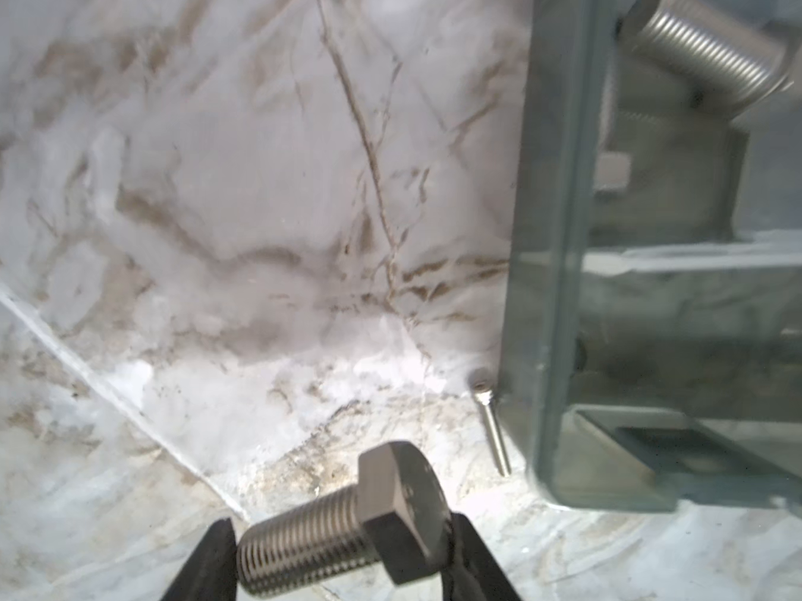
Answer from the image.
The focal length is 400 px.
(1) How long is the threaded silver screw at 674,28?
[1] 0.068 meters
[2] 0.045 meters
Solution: 2
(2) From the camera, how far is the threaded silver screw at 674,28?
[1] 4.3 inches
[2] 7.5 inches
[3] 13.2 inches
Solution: 1
